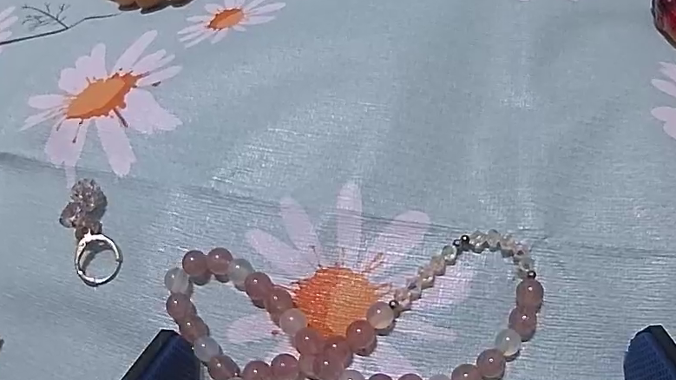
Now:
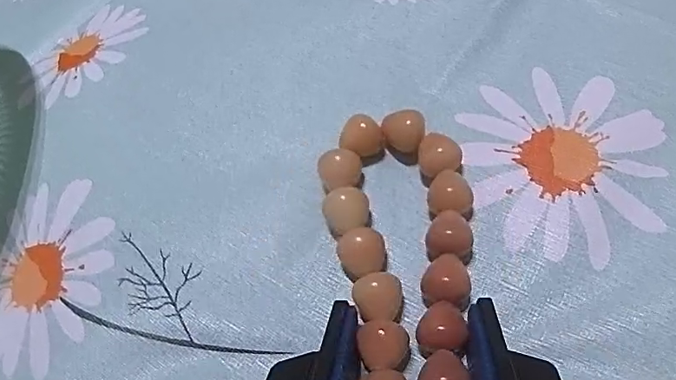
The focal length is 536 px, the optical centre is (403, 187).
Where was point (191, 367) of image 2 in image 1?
[63, 36]
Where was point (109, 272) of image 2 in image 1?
[11, 28]
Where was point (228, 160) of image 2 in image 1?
out of view
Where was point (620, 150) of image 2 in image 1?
out of view
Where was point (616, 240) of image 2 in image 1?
out of view
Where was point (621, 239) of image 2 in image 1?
out of view
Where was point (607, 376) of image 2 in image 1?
out of view
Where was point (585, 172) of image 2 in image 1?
out of view
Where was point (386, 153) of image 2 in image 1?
out of view
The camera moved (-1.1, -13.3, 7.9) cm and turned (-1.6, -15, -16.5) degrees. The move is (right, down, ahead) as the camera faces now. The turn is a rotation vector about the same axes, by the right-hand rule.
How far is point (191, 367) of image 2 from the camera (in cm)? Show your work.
In image 1: (63, 36)
Lens distortion: too large to triangulate
Depth by eye ≈ 11.3 cm
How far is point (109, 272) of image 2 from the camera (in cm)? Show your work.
In image 1: (11, 28)
Lens distortion: too large to triangulate
Depth by eye ≈ 12.6 cm
